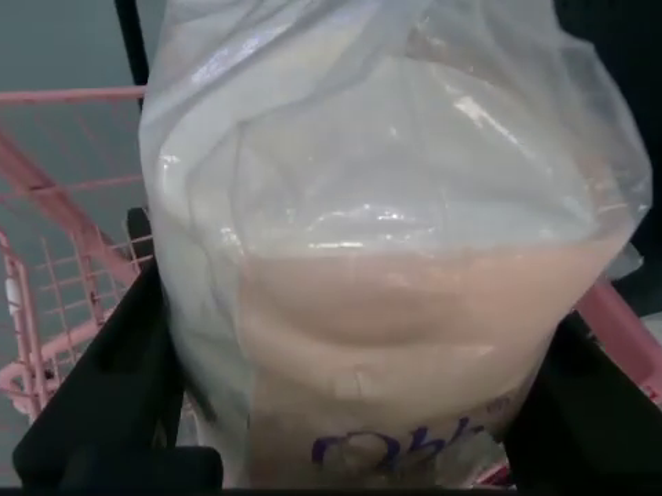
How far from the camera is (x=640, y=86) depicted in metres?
0.575

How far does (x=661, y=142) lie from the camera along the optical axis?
2.306 ft

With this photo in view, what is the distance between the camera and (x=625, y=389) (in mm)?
85

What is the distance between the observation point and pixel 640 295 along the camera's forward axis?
2.035 feet

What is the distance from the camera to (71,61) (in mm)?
1287

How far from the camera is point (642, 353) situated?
308mm

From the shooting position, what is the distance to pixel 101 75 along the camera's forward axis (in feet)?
4.209

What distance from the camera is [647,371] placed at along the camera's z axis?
303 millimetres

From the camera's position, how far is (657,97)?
2.002 feet

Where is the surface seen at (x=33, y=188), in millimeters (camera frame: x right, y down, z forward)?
(-261, -53, 384)
